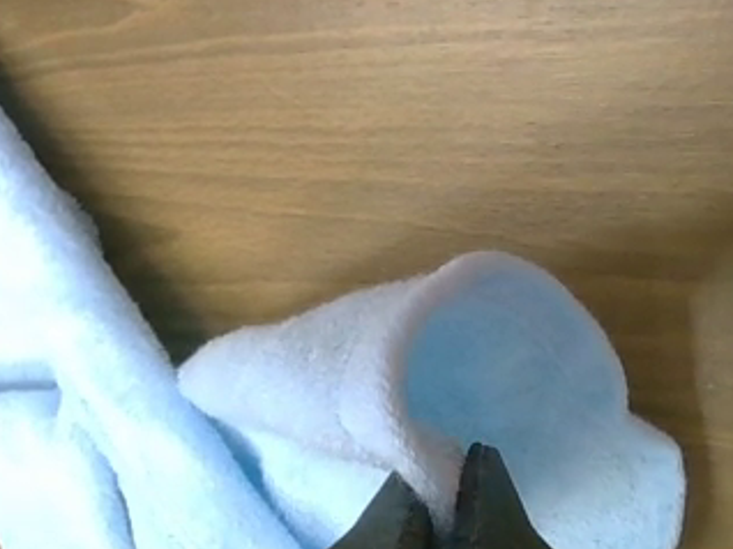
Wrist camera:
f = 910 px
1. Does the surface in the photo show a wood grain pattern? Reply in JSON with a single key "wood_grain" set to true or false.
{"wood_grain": true}
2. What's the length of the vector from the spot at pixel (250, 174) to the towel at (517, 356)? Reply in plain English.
Somewhere around 13.2 centimetres.
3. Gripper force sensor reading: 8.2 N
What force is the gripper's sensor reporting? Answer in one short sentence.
The gripper force sensor reads 8.2 N.
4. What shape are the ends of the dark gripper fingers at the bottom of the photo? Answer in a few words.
Tapered to a point
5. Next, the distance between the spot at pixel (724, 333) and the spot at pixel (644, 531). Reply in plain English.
5.3 centimetres or so.
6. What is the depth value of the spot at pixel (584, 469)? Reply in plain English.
The depth is 20.6 centimetres.
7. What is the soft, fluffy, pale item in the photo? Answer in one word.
Towel
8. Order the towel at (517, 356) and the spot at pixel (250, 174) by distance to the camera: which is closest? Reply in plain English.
The towel at (517, 356), it seems.
